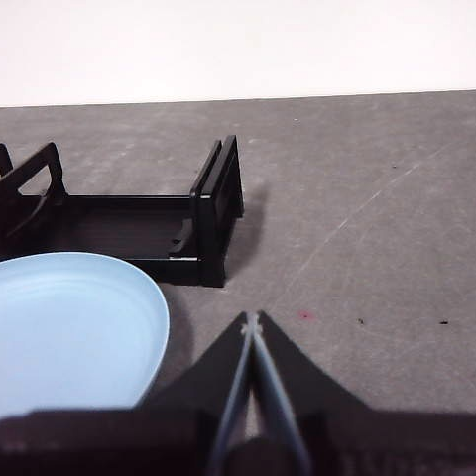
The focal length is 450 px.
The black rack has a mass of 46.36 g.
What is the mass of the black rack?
The black rack has a mass of 46.36 g.
How much more must the gripper move forward for its fingers to be level with the blue plate at pixel (38, 338)?
5.9 inches
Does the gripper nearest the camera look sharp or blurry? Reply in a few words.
Blurry and out of focus
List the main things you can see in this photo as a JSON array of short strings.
["light blue plate", "black rack", "gripper fingers", "grey surface", "white wall"]
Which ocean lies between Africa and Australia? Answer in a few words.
The Indian Ocean
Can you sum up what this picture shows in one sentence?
A robot gripper points over a grey surface, with a light blue plate and a black rack on the left.
